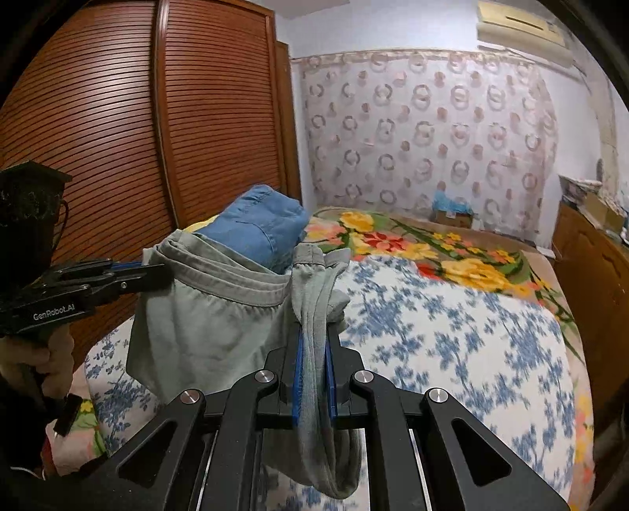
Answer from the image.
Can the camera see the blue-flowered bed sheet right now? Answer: yes
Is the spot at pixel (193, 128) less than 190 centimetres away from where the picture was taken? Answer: yes
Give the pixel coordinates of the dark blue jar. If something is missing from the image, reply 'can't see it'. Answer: can't see it
